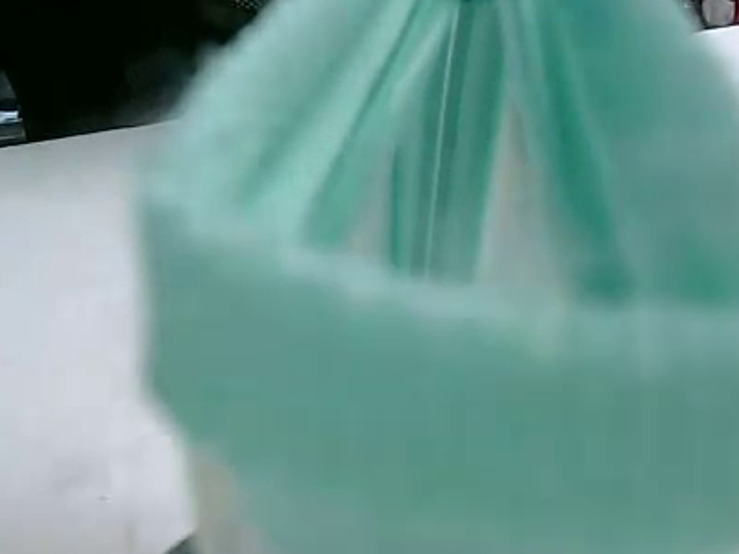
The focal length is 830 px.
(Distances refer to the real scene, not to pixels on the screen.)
Tell me the distance between the spot at 85,119 and the spot at 124,218.
approx. 10.6in
For this image, determine the depth of the spot at 85,119.
approx. 25.3in
The spot at 115,279 and the spot at 74,364: distance?
approx. 2.0in
Report the depth value at the spot at 111,72.
approx. 24.3in
Give me the range from the camera to the spot at 124,218.
approx. 16.0in
Say the depth of the spot at 74,364.
approx. 13.1in
